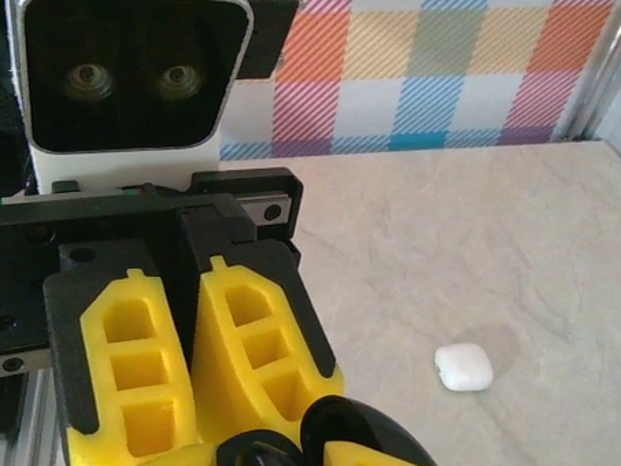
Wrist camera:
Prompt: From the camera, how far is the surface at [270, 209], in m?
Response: roughly 0.168 m

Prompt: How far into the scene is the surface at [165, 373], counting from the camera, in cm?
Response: roughly 10.9 cm

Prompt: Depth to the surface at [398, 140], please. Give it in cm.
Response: roughly 81.1 cm

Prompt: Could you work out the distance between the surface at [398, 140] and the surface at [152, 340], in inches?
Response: roughly 28.9 in

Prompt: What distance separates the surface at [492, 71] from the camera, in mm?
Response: roughly 770 mm

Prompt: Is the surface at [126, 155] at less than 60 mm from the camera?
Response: no

